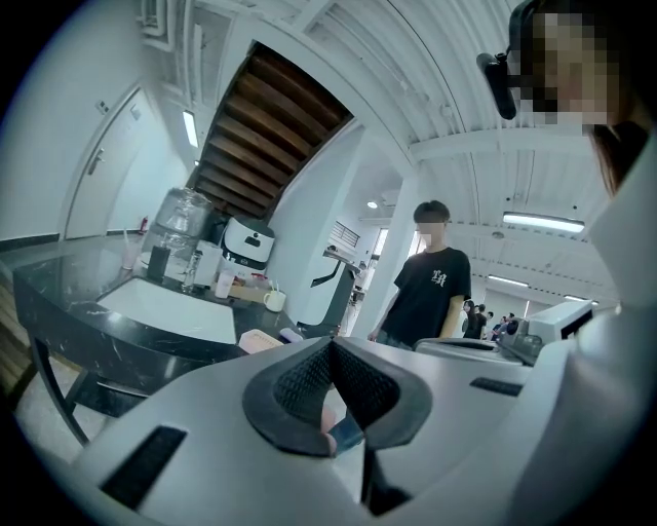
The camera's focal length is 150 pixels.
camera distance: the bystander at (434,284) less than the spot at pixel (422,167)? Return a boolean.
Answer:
True
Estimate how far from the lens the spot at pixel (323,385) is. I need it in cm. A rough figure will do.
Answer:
8
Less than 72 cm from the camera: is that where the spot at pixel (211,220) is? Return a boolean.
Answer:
False
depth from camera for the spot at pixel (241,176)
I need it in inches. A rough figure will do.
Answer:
73
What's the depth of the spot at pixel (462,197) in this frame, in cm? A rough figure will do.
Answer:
190
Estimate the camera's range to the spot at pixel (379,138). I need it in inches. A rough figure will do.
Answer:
54
